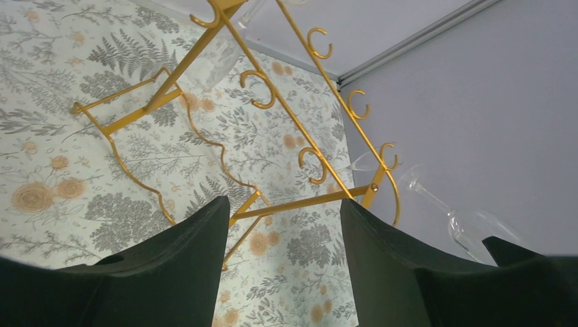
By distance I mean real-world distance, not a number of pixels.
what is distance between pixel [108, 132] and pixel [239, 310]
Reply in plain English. Straight line: 0.373 m.
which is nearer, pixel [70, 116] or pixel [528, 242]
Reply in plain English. Going with pixel [70, 116].
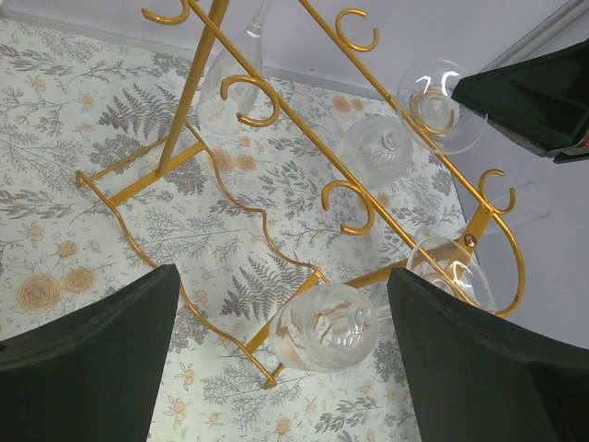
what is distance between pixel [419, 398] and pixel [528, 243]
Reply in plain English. Straight line: 0.768 m.
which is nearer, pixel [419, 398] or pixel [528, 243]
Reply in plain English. Going with pixel [419, 398].
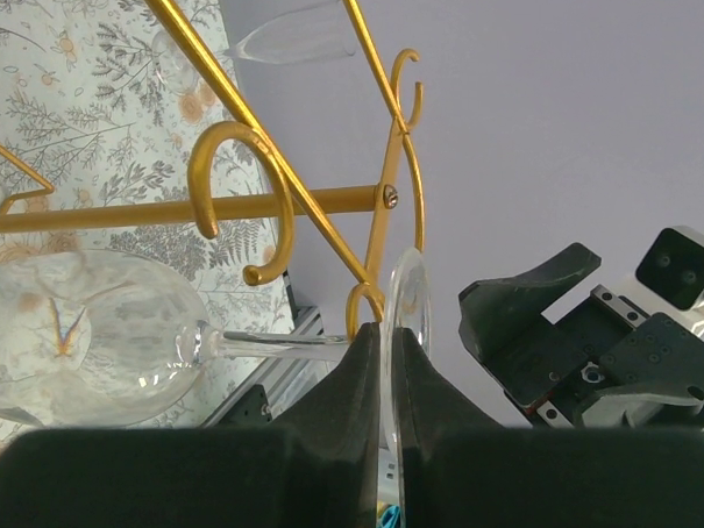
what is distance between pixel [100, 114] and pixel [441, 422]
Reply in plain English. Straight line: 0.505 m.
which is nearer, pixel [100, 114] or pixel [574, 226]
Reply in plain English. Going with pixel [100, 114].
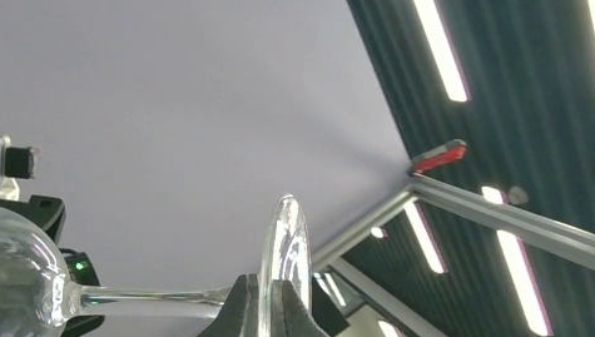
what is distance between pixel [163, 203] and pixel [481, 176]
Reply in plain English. Straight line: 2.506 m.
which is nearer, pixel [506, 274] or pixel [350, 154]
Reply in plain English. Going with pixel [350, 154].
